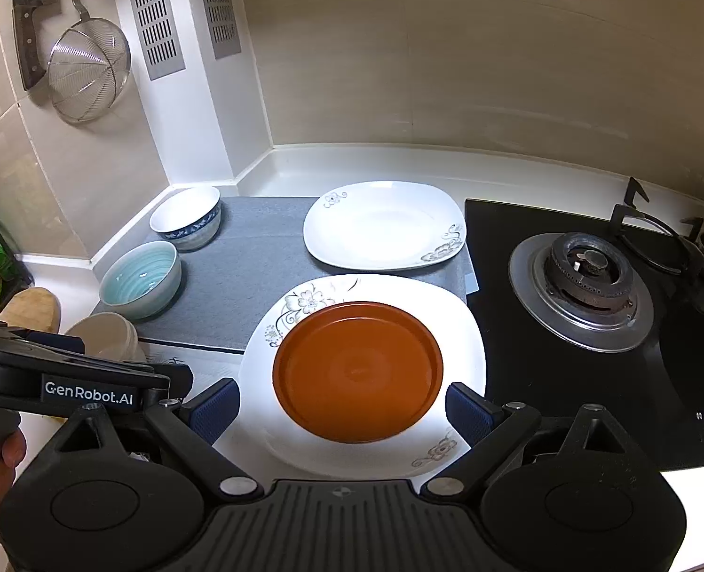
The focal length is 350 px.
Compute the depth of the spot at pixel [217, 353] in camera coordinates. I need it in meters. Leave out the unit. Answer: 0.350
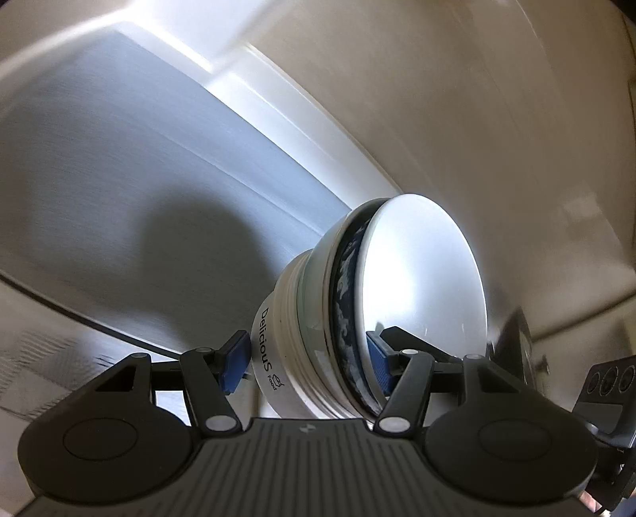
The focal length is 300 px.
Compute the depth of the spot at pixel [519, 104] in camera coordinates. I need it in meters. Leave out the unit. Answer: 0.385
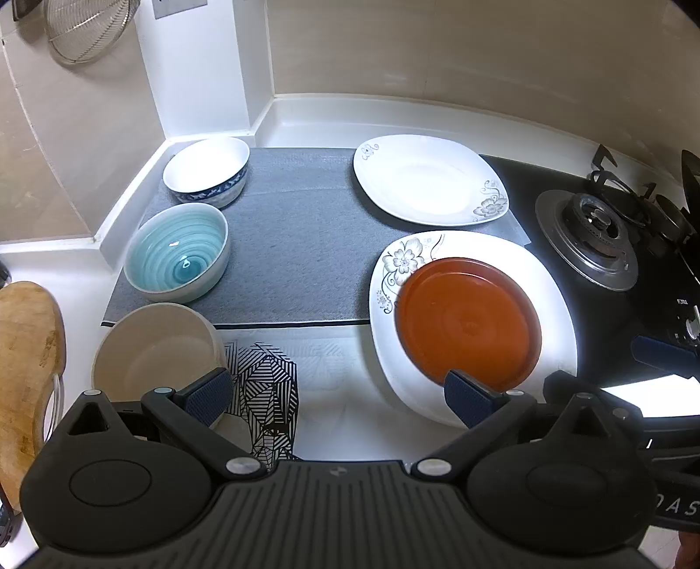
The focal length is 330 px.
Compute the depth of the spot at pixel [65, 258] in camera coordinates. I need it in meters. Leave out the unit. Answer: 0.318
